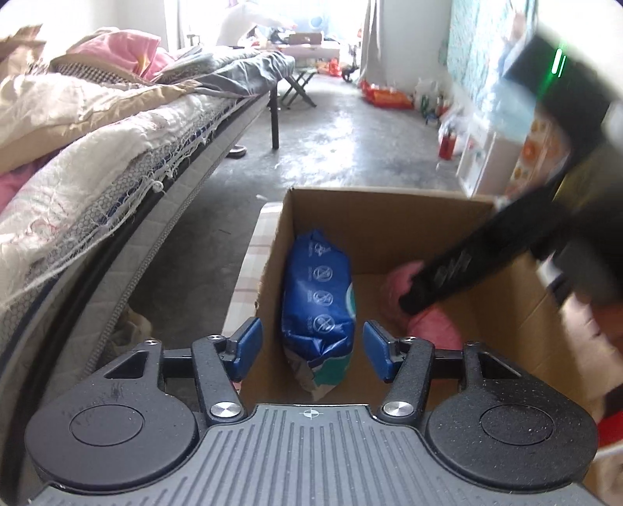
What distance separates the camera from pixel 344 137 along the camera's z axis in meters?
1.58

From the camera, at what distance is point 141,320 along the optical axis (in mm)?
644

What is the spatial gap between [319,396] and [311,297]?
8.9 centimetres

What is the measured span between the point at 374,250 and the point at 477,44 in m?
1.89

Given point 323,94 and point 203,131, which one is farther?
point 323,94

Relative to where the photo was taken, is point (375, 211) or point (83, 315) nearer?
point (375, 211)

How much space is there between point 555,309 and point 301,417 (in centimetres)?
21.0

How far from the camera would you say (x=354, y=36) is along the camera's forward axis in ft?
8.71

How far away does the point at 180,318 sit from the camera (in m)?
0.75

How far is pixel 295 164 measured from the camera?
1.34m

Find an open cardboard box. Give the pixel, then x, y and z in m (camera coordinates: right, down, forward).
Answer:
[389, 218], at (0.075, -0.040, 0.281)

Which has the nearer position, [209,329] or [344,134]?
[209,329]

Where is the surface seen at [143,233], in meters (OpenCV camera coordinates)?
(-0.343, -0.050, 0.517)

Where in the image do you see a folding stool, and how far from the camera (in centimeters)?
(300, 86), 192.4 centimeters

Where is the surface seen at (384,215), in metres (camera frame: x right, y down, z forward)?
(0.070, -0.042, 0.280)

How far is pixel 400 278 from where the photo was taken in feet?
0.90

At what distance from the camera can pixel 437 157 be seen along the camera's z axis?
1.48 m

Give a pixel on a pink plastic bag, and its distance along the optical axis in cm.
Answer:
[432, 331], 23.4 cm

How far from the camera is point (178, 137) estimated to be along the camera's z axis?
45.2cm

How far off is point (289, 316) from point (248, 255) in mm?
169
